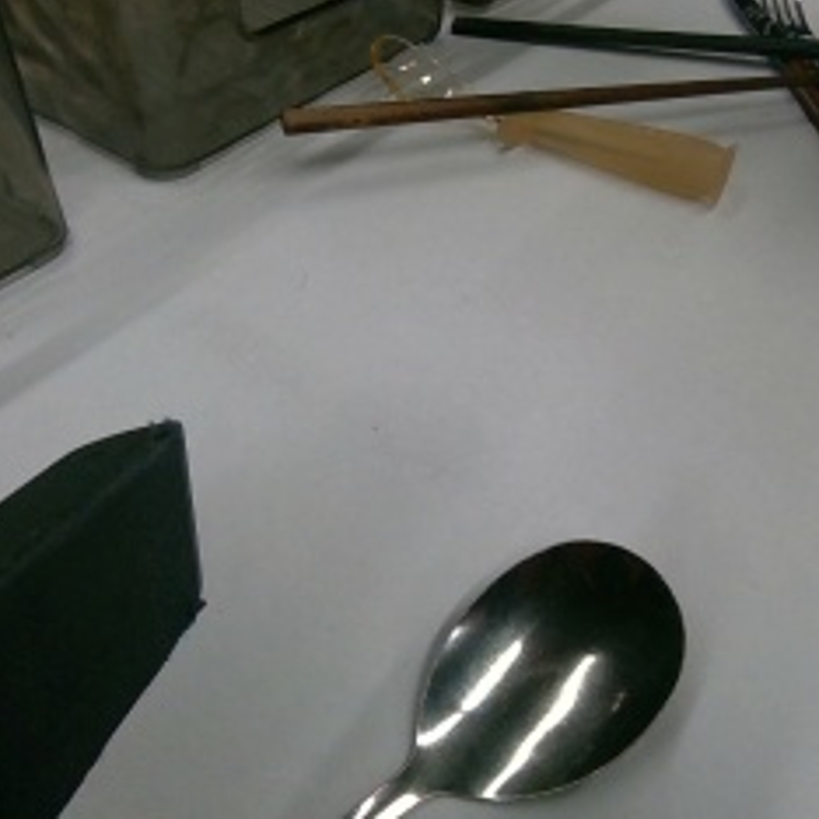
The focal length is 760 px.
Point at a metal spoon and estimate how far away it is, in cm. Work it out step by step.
Location: (544, 666)
Opposite edges: (441, 634), (582, 775)
Size in pixels = √((582 - 441)² + (775 - 634)²) = 199 px
Actual size ≈ 3.4 cm
Depth = focal length · actual size / size in pixels = 760 · 3.4 / 199 = 13.0 cm
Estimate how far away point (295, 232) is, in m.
0.22
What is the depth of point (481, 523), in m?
0.16
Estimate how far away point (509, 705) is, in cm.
13.2
